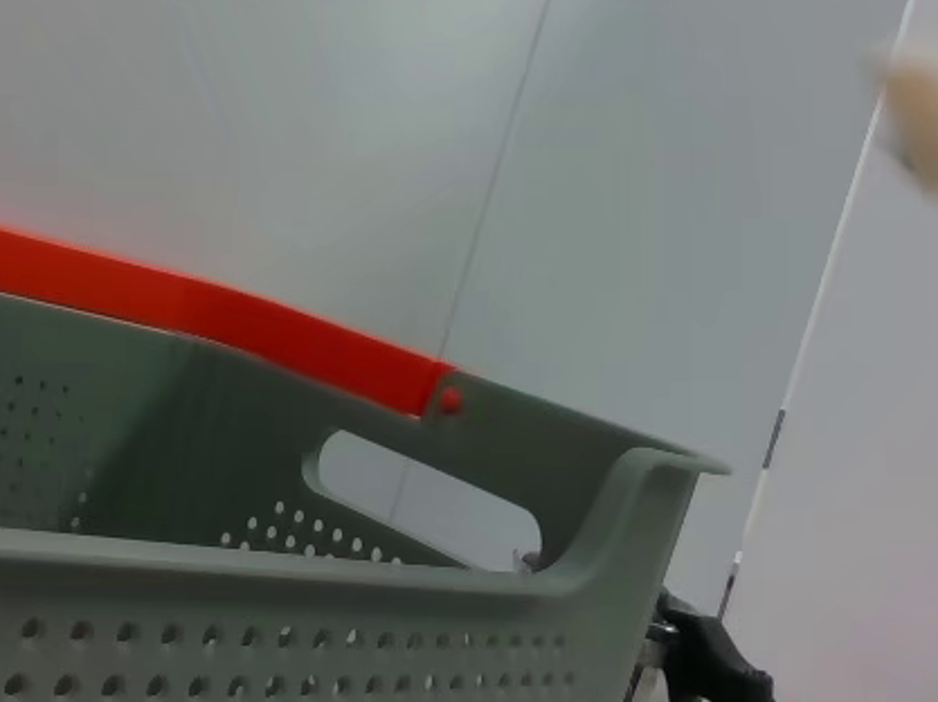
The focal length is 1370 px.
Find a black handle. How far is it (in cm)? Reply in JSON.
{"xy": [707, 669], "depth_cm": 54.9}
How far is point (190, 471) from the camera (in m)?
0.547
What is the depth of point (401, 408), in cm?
50.6
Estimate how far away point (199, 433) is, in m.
0.550
